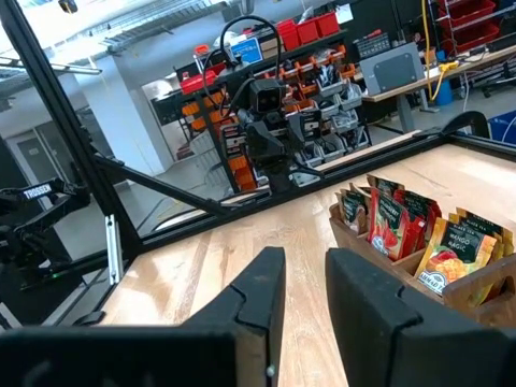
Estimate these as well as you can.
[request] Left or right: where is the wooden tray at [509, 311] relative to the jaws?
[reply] Right
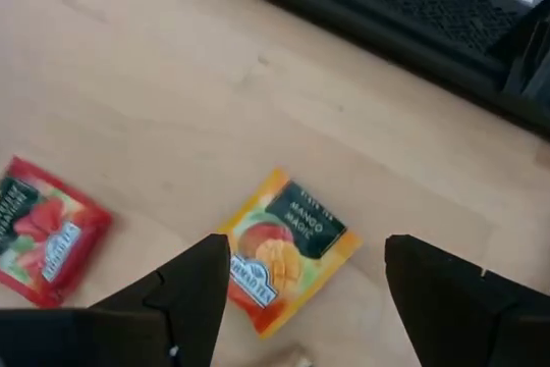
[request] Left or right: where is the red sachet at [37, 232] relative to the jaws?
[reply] Left
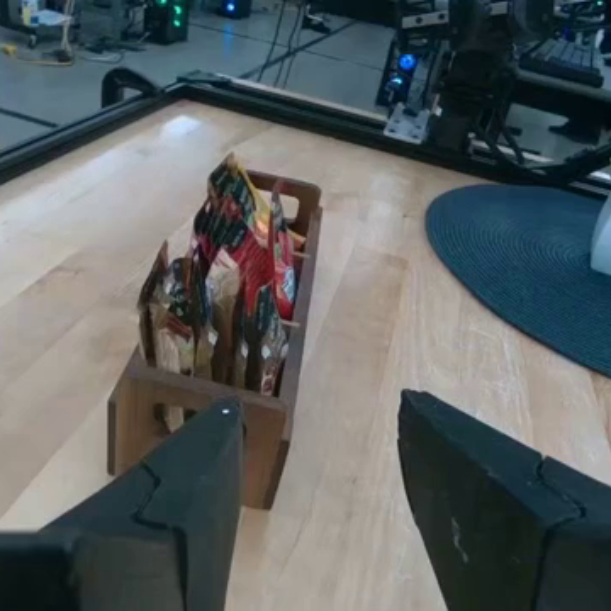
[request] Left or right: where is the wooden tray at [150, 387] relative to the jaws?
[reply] Left
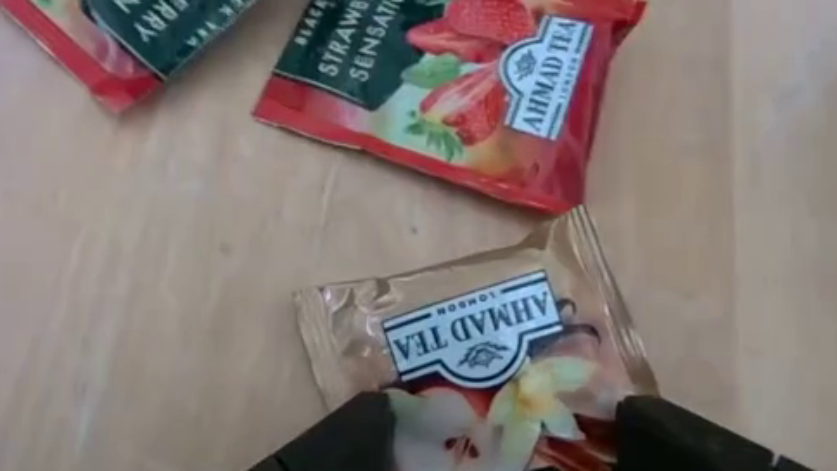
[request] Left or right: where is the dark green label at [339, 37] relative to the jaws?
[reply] Left
